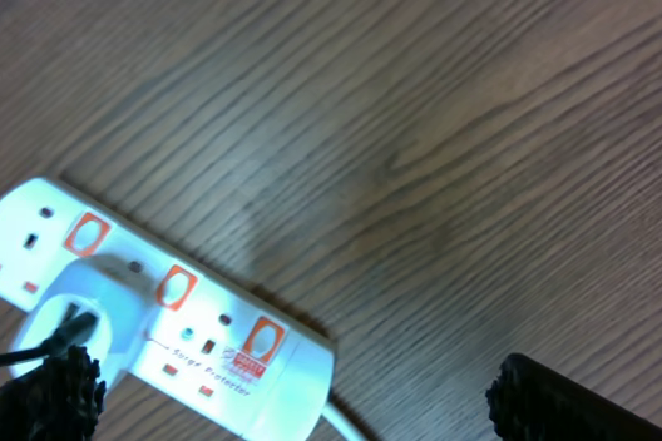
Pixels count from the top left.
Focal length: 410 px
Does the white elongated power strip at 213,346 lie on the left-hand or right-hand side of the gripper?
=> left
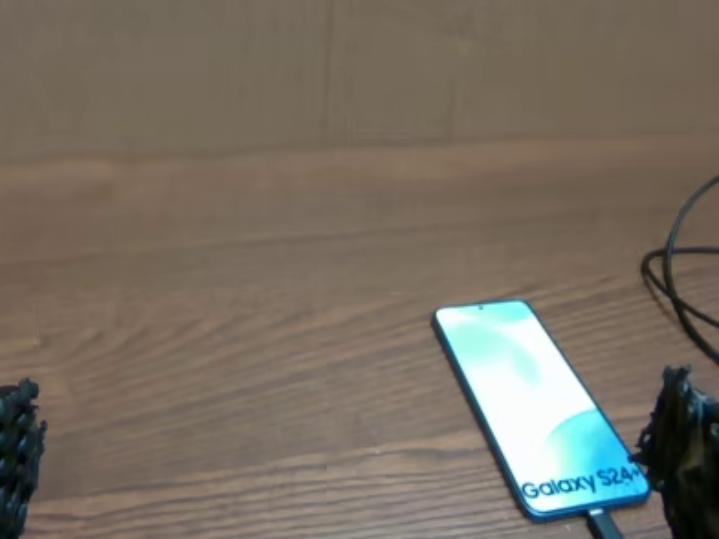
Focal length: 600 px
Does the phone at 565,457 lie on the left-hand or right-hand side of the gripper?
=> right
